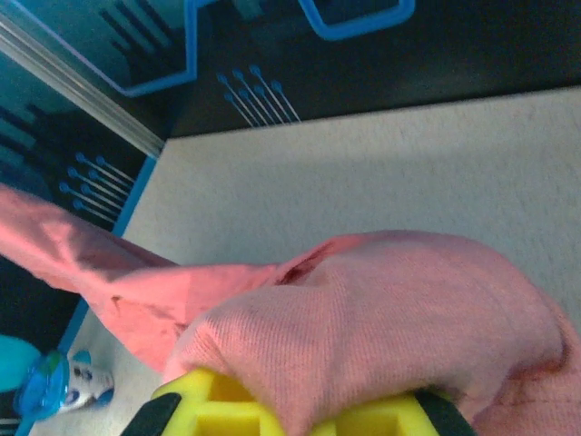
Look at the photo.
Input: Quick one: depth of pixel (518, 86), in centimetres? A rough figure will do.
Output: 45
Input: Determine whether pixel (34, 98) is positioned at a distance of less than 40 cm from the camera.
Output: nope
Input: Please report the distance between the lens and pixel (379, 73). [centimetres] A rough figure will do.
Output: 50
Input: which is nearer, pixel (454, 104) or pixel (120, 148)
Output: pixel (454, 104)
